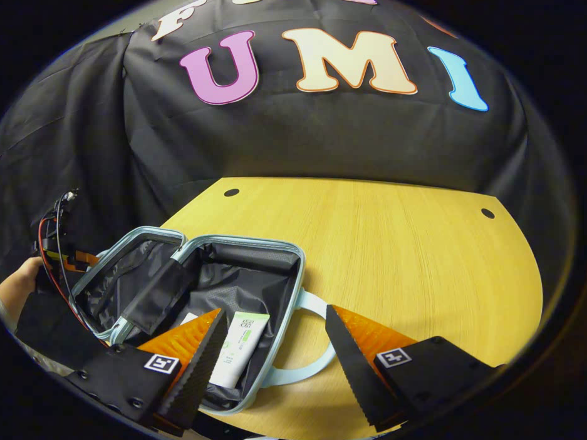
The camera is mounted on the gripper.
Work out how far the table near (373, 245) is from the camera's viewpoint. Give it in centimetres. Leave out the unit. 40.9
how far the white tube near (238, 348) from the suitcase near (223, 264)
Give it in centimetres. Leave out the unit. 20.2
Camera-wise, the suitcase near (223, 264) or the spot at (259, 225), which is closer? suitcase near (223, 264)
